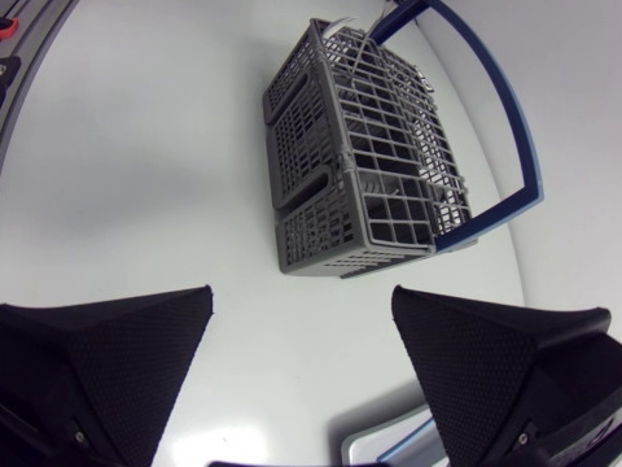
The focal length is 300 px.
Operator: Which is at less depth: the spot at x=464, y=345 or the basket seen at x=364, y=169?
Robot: the spot at x=464, y=345
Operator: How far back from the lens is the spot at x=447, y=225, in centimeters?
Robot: 22.5 cm
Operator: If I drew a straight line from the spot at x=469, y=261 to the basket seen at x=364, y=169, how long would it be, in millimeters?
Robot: 366 mm
